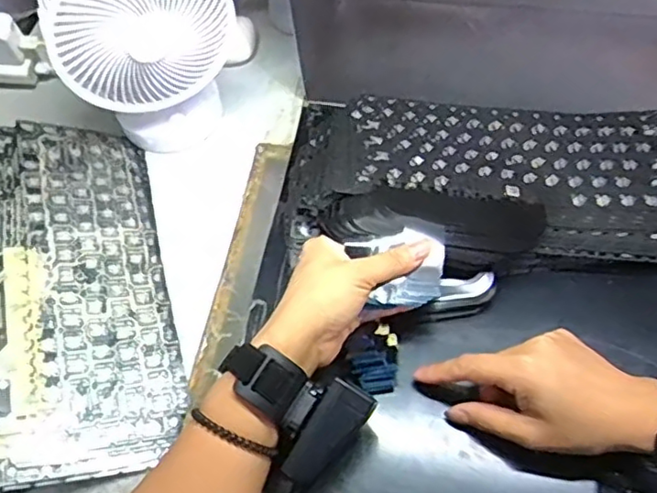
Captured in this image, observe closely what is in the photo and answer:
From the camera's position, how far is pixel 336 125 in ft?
1.735

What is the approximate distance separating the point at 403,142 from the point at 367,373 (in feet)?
0.615

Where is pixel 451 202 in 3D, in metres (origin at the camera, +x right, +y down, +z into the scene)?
(0.094, -0.034, 0.479)

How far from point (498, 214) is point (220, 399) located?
0.248 m

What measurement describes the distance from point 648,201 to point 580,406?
19.4 cm

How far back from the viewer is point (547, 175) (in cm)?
50.6

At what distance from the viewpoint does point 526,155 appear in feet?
1.696

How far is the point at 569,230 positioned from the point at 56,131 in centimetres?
45.4

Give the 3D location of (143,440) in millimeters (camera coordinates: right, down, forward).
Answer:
(-133, 139, 450)

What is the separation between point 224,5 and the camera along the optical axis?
0.510 m

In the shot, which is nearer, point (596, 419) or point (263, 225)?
point (596, 419)

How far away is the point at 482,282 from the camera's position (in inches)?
19.96

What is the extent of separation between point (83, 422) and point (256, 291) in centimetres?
16.2

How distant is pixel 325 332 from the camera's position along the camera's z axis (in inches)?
16.18

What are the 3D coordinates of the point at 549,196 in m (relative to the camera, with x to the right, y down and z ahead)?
(0.174, -0.039, 0.494)

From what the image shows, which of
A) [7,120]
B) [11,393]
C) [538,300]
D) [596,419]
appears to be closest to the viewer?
[596,419]

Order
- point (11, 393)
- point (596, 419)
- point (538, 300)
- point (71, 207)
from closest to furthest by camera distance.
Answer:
point (596, 419) < point (11, 393) < point (538, 300) < point (71, 207)

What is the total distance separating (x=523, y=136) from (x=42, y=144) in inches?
16.51

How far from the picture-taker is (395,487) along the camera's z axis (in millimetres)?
424

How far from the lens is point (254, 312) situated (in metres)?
0.506

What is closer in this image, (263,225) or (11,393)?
(11,393)

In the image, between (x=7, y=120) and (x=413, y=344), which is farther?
(x=7, y=120)

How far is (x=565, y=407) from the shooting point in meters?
0.387
